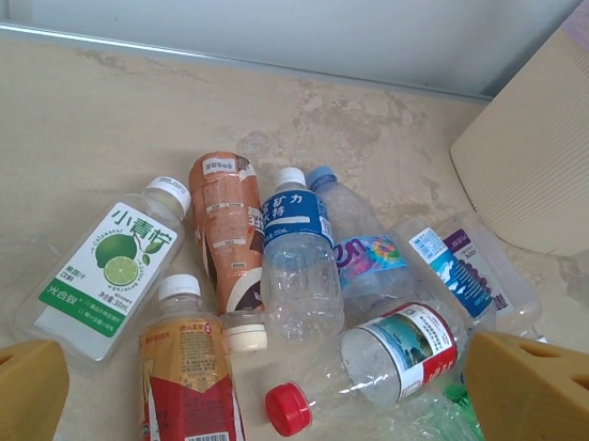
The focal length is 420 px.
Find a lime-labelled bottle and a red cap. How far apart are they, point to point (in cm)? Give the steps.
Lime-labelled bottle: at (82, 305), depth ≈ 26.0 cm
Red cap: at (289, 412), depth ≈ 27.8 cm
Offset across the image ≈ 15.1 cm
Depth offset = 27.8 - 26.0 = 1.8 cm
Straight-line distance = √(offset across the image² + depth offset²) = √(15.1² + 1.8²) = 15.2 cm
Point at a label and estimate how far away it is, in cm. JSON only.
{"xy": [96, 288], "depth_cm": 27.1}
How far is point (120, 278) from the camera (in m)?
0.282
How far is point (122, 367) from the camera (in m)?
0.287
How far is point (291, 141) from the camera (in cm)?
51.0
